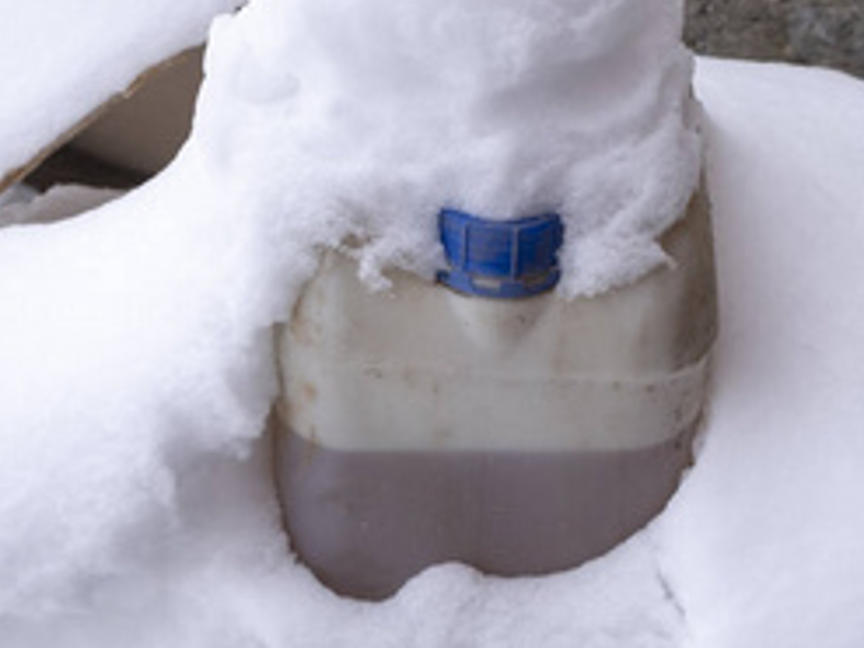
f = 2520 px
The blue bottle cap at pixel (501, 253): how long? I need it in centimeters. Round it.
Answer: 5 cm.
What's the depth of the blue bottle cap at pixel (501, 253) in this frame? I need it in centimeters. Round it.
Answer: 112 cm.
